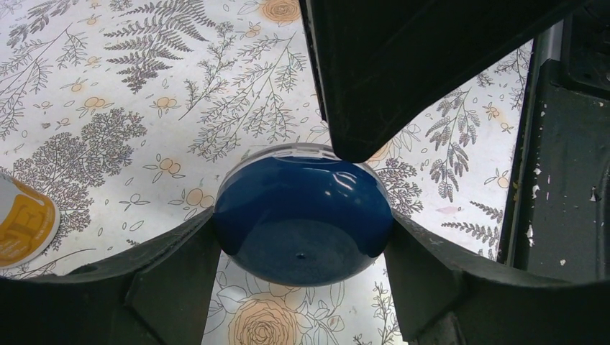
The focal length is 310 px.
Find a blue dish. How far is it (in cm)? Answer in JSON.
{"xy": [303, 219], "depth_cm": 10.7}
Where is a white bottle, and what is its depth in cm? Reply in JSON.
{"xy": [28, 210], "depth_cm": 18.0}
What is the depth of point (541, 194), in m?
0.212
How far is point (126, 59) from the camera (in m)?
0.278
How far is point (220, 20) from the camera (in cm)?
30.2
